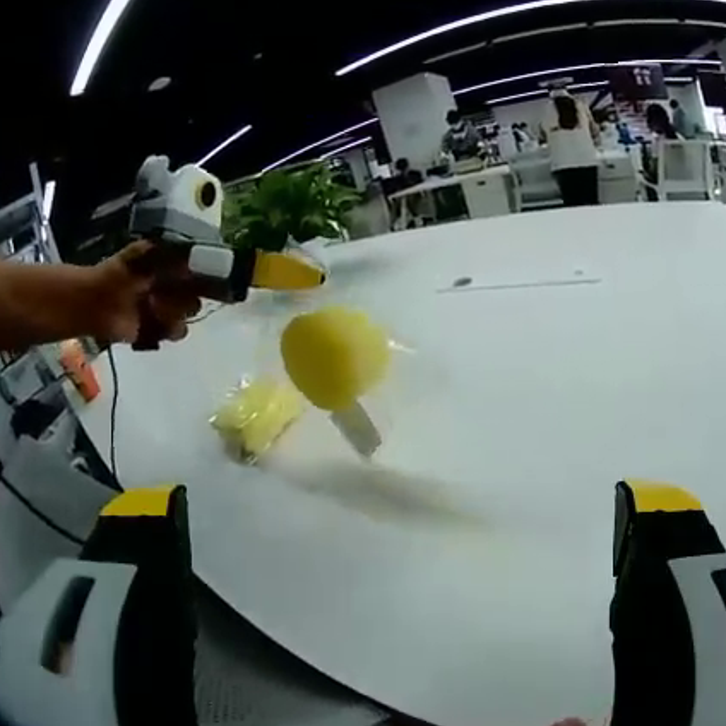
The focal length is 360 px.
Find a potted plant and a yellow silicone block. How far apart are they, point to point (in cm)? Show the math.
Potted plant: at (298, 204), depth ≈ 80.4 cm
Yellow silicone block: at (336, 353), depth ≈ 25.0 cm
Offset in the image plane ≈ 37.6 cm
Depth offset = 80.4 - 25.0 = 55.4 cm
Straight-line distance = √(offset in the image plane² + depth offset²) = √(37.6² + 55.4²) = 67.0 cm
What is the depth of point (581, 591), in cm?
15.3
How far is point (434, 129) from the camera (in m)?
5.083
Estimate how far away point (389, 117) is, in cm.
521.5
